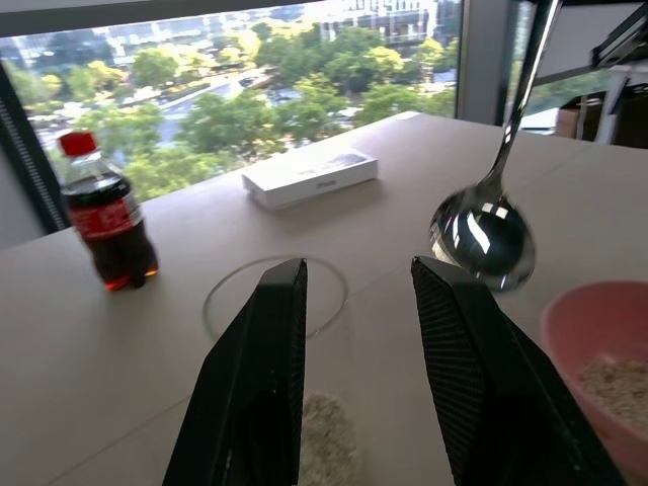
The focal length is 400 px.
Is the surface at (x=471, y=313) farther from the camera than the surface at (x=329, y=204), or is it the other way around?
surface at (x=329, y=204)
Please report the distance between the lens and the white box seen at (x=310, y=175). Give it in m. Roughly is fine. Number only. If it isn't there, say "n/a".
0.55
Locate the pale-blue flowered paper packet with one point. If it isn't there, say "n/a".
n/a
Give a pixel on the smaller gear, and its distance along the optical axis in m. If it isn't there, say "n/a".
n/a
